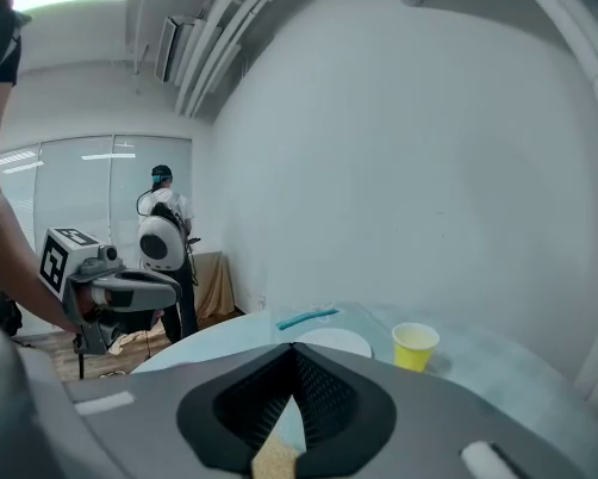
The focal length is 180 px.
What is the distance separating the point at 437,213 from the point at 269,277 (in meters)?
1.138

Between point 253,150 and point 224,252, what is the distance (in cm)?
121.9

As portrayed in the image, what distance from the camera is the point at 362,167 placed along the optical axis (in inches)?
28.40

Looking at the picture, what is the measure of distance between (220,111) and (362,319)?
9.128ft

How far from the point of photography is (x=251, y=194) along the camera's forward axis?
1455mm

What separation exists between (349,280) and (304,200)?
0.500 m

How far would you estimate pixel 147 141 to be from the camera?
182.7 cm

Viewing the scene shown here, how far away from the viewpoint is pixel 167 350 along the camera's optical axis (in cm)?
30.3

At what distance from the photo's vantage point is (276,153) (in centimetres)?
116.1

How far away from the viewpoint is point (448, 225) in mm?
499

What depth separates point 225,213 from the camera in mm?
1956

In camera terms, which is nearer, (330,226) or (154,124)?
(330,226)

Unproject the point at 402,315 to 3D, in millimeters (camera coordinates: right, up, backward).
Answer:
(293, -210, -439)

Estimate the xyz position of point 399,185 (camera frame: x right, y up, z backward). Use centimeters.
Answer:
(37.8, 20.8, -61.6)

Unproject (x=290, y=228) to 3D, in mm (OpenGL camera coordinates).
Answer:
(-56, 72, -1116)

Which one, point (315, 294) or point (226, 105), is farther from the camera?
point (226, 105)

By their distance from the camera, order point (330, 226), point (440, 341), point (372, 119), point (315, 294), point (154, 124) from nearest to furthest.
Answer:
point (440, 341)
point (372, 119)
point (330, 226)
point (315, 294)
point (154, 124)

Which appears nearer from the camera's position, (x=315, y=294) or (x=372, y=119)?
(x=372, y=119)

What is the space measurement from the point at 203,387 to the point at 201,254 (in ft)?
6.954

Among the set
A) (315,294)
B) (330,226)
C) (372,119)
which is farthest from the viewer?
(315,294)

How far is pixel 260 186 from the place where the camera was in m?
1.349

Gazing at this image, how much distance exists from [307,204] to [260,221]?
535mm

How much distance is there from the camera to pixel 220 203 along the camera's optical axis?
207.3 cm
